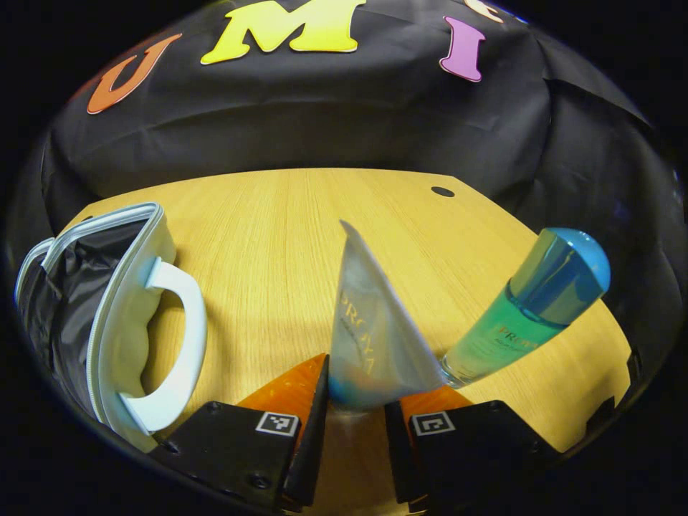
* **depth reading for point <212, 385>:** 11.7cm.
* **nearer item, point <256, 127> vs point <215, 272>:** Point <215, 272>.
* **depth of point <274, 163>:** 44.6cm.
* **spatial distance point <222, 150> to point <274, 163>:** 12.7cm.
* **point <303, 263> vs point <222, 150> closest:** Point <303, 263>.
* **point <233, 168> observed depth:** 42.6cm.
